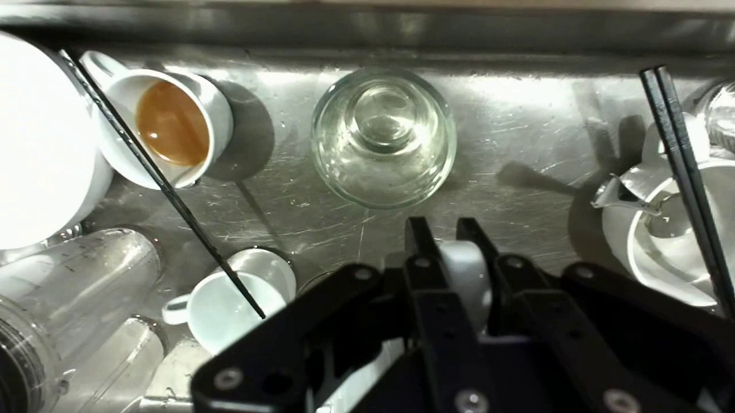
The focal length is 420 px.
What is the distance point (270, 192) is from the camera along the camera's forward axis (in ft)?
1.291

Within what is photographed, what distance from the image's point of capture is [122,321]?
338 millimetres

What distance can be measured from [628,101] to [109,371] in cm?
48.9

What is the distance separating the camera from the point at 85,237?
1.153 ft

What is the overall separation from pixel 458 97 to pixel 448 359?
305mm

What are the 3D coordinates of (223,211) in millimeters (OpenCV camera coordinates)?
(-140, 4, 401)

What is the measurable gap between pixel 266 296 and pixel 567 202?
279 millimetres

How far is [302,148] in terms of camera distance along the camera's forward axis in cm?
37.8

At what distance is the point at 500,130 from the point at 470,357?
311 mm

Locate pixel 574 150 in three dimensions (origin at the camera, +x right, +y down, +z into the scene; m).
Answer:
(0.176, -0.050, 0.364)

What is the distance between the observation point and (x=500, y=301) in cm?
12.0

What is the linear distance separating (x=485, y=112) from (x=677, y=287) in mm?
201

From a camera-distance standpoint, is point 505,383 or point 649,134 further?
point 649,134

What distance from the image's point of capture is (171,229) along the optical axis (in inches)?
16.09

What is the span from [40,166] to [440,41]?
0.313 metres

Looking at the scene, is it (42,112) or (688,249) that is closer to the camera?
(42,112)

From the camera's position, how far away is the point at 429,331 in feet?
0.285

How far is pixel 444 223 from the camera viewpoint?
1.295 ft

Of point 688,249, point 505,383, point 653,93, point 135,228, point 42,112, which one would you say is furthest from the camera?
point 135,228

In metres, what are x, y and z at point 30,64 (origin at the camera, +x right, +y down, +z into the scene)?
(-0.236, -0.100, 0.293)

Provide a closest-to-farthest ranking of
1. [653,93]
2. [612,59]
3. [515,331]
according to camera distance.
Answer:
[515,331] → [653,93] → [612,59]

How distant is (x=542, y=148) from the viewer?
0.364 m

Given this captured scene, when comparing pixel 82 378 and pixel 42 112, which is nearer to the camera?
pixel 42 112
